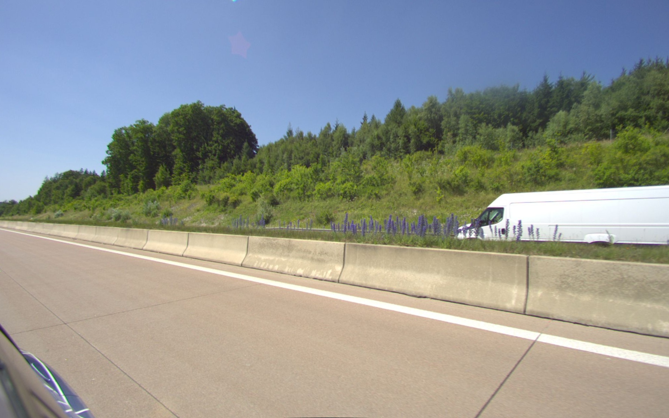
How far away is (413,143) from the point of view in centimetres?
6510

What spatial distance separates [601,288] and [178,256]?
1163cm

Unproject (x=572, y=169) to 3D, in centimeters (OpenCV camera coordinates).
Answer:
(2228, -342, 3184)

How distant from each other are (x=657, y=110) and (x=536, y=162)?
2942 centimetres

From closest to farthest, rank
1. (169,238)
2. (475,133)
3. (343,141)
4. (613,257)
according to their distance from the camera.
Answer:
(613,257), (169,238), (475,133), (343,141)

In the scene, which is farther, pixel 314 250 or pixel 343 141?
pixel 343 141

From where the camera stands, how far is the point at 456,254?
582 centimetres

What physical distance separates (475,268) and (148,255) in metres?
11.3

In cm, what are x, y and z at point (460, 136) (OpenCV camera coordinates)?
(2231, -1186, 5899)

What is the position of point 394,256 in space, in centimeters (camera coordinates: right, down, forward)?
(124, 91, 664)

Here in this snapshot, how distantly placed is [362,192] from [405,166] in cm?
1009

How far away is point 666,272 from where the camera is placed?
163 inches

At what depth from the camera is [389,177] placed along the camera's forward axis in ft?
159

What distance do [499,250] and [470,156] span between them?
38.8 m

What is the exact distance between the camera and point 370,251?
22.8 feet

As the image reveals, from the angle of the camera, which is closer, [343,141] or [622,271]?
[622,271]

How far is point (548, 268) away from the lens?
4.97 meters

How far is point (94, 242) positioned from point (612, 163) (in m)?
36.2

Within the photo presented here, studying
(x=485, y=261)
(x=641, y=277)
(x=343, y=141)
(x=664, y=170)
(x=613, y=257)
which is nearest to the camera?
(x=641, y=277)

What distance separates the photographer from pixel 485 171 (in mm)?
34216

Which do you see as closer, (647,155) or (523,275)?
(523,275)

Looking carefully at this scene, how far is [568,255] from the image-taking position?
4.98 m

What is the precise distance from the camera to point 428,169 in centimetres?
4566
